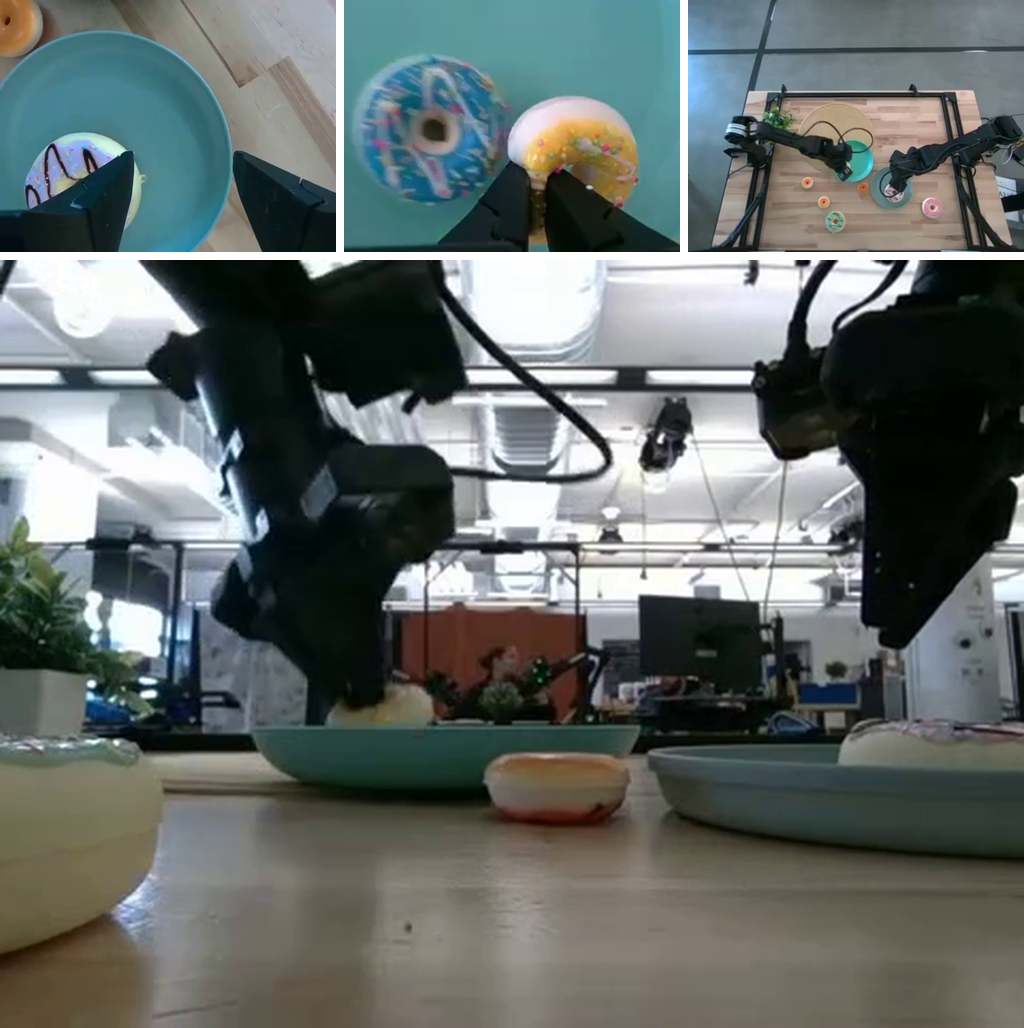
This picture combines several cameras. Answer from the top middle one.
Q: Range to the small yellow donut at (x=577, y=147) (mm)?
A: 104 mm
Q: So is the blue donut at (x=431, y=129) further from the camera than 270 mm, would you say? Write 1 for yes and 0 for no.
A: 0
Q: Please tell me the depth of the spot at pixel (x=637, y=38) as seen from the camera. In mm, please.
A: 140 mm
Q: Is the spot at pixel (x=523, y=15) or the spot at pixel (x=598, y=122) the nearer one?
A: the spot at pixel (x=598, y=122)
Q: The spot at pixel (x=460, y=90) or the spot at pixel (x=487, y=207): which one is farther away from the camera?
A: the spot at pixel (x=460, y=90)
Q: How far away does the spot at pixel (x=427, y=242) sit from the point where this was shot (mm)?
A: 119 mm
Q: In this picture, how far from the camera is the spot at pixel (x=647, y=121) (mm)?
A: 143 mm
Q: Please compute the straight-line distance between the small yellow donut at (x=577, y=147) and the blue donut at (x=431, y=129). In mm, please.
A: 47 mm
